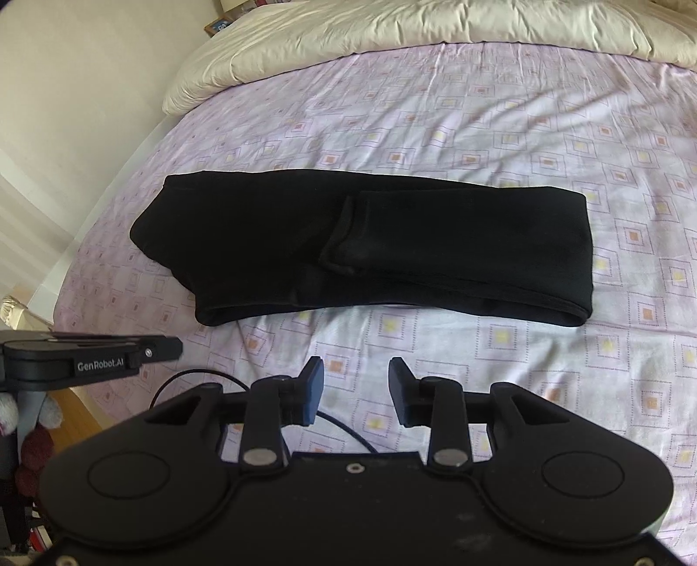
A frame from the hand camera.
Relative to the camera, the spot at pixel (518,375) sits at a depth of 211 millimeters.
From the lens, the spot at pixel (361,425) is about 235 millimeters away.
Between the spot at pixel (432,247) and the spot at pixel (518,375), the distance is 128 millimeters.
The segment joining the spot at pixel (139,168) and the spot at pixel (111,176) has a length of 759 millimeters.
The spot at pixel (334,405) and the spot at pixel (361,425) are 28 millimeters apart.
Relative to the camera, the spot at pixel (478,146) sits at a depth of 330 millimeters.
